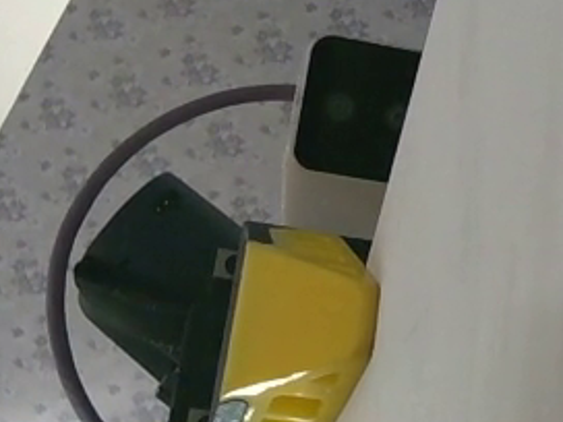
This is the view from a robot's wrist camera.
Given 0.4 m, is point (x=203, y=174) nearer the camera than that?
no

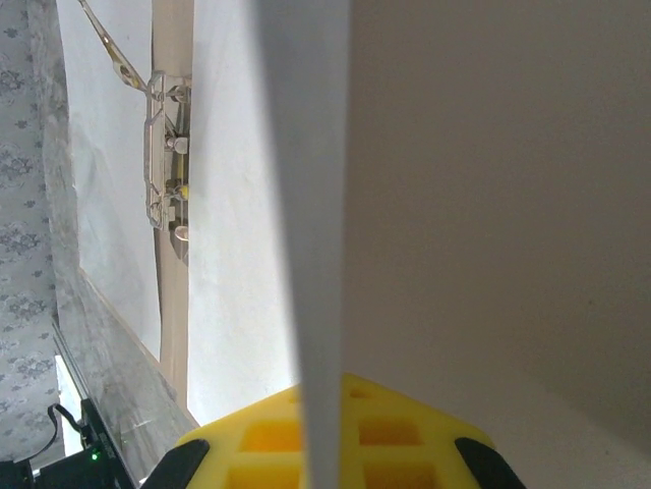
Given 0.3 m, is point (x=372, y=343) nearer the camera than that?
yes

